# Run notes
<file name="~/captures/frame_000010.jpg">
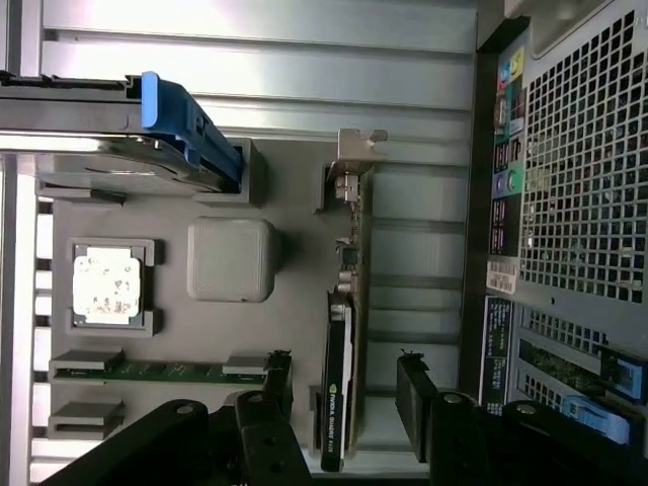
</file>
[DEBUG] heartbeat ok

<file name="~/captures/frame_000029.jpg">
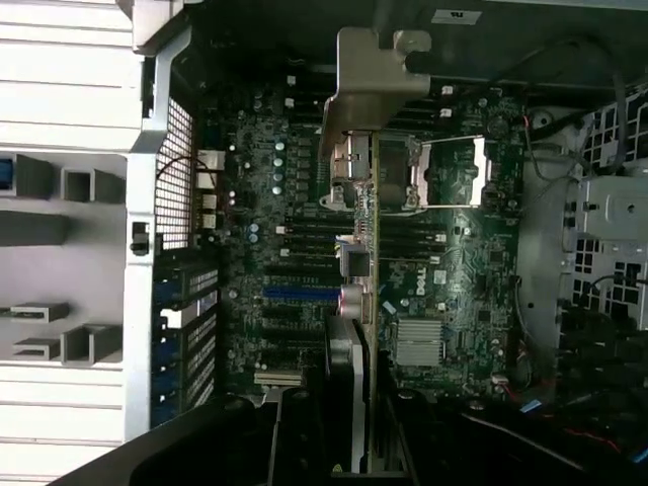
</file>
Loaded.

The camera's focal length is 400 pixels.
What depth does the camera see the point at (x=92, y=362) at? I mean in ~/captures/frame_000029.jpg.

About 14.2 inches.

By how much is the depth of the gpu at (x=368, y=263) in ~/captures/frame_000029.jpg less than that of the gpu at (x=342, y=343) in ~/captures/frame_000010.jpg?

2.4 inches.

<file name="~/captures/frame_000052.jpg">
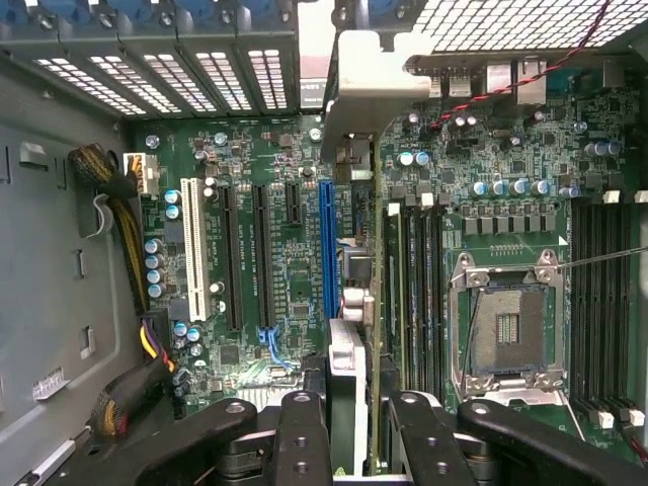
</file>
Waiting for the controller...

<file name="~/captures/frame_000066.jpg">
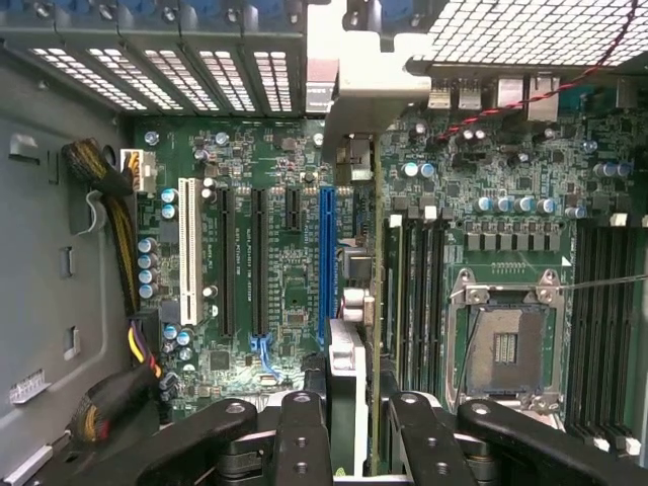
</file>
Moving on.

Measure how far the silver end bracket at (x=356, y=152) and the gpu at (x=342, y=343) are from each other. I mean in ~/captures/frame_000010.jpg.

About 3.8 inches.

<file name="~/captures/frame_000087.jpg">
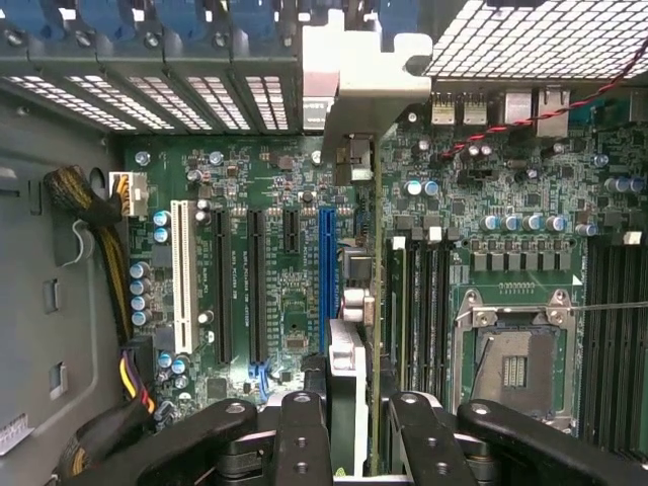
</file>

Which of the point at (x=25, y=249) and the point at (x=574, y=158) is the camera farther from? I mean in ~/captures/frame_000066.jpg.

The point at (x=574, y=158).

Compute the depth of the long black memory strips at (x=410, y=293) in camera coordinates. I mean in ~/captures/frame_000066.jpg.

About 9.8 inches.

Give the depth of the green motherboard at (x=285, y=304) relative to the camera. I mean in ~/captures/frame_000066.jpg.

About 9.8 inches.

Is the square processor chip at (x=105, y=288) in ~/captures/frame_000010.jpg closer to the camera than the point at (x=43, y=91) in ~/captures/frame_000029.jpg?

Yes.

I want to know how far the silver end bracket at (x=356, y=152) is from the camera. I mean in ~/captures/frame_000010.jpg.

About 6.0 inches.

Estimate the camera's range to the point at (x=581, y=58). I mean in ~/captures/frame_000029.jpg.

About 12.4 inches.

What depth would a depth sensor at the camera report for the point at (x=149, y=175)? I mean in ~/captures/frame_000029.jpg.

About 9.0 inches.

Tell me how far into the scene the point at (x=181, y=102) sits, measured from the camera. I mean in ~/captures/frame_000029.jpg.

About 12.2 inches.

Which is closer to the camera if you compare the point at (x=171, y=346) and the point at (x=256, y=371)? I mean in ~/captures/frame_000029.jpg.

The point at (x=171, y=346).

